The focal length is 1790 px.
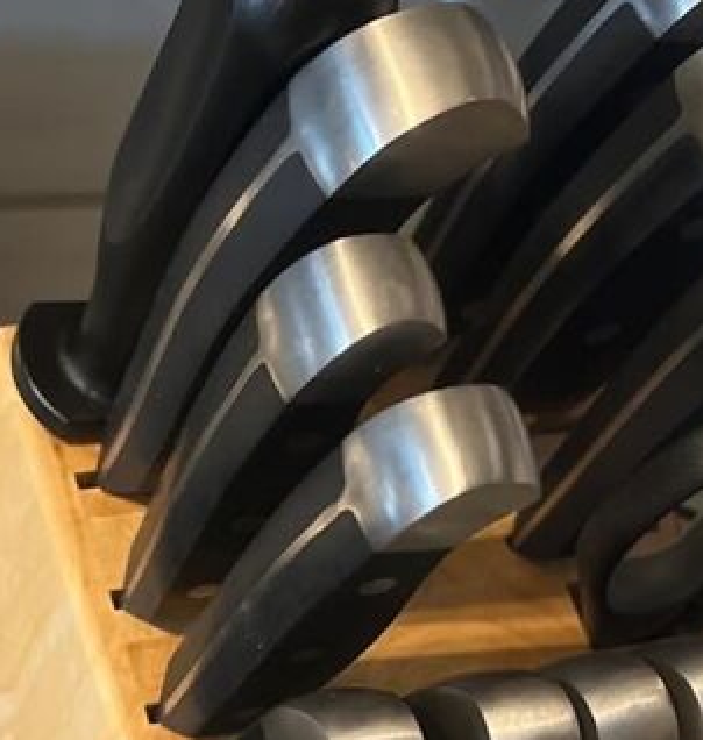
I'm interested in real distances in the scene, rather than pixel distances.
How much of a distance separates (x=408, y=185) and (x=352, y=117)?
19 mm

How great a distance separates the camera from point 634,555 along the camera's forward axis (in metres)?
0.46

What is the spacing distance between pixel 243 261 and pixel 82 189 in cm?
34

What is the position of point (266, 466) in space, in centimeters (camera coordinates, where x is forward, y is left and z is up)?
(35, 2, -2)

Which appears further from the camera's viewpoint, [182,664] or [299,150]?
[182,664]

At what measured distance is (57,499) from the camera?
1.41ft

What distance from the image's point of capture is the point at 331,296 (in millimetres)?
308

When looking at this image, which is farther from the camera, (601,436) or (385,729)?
(601,436)

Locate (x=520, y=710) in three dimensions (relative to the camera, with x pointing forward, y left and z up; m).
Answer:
(0.34, -0.03, -0.07)

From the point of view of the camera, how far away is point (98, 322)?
16.6 inches

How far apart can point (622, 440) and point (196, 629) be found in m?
0.11

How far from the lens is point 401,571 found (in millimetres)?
323

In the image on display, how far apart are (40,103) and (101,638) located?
0.30 m

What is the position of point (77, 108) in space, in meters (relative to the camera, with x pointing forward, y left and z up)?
(0.66, 0.10, 0.09)

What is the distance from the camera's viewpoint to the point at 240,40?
0.34 metres

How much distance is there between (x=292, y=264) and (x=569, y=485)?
13cm

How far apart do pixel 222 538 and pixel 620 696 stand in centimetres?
9

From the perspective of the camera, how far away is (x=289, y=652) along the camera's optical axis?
1.15ft

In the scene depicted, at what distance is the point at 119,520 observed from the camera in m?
0.43

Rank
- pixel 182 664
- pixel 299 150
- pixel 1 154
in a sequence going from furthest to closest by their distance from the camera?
pixel 1 154, pixel 182 664, pixel 299 150

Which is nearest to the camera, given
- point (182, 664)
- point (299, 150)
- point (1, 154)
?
point (299, 150)

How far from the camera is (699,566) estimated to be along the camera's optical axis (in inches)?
15.8
